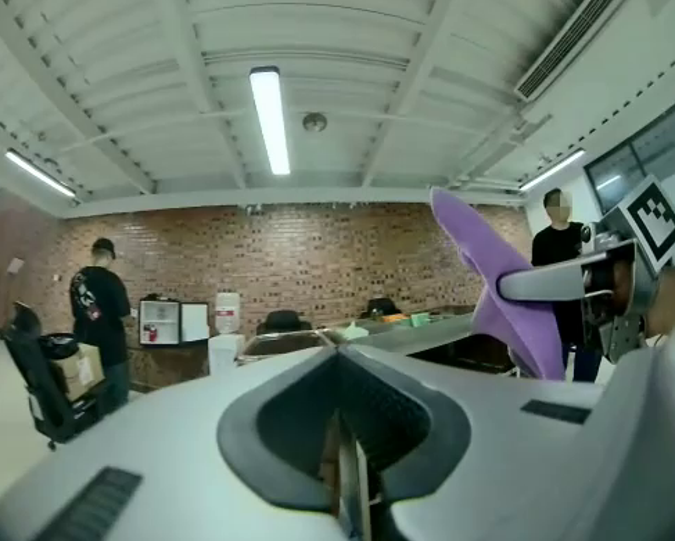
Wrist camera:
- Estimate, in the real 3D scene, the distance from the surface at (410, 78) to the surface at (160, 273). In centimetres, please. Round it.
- around 480 cm
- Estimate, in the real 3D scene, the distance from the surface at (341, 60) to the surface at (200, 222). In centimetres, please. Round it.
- around 345 cm
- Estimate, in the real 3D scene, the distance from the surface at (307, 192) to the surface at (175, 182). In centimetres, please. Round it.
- around 280 cm
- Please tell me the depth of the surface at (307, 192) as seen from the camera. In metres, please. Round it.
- around 3.61 m
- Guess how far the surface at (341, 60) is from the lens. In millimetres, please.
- around 1540 mm
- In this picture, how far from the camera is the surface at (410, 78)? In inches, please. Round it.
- around 60 in
